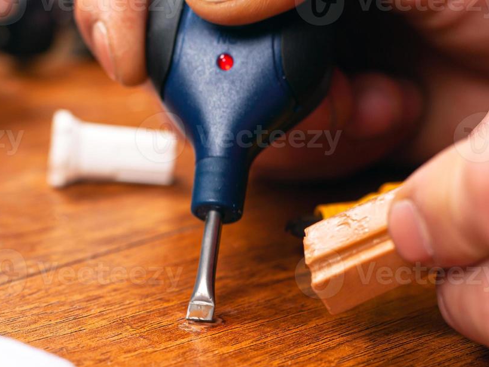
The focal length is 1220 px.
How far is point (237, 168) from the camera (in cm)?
21.4
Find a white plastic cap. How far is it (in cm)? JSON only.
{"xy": [109, 153], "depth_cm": 26.1}
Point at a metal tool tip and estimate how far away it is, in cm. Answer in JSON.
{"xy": [207, 272], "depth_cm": 20.8}
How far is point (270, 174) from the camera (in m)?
0.27
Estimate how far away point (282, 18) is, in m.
0.21
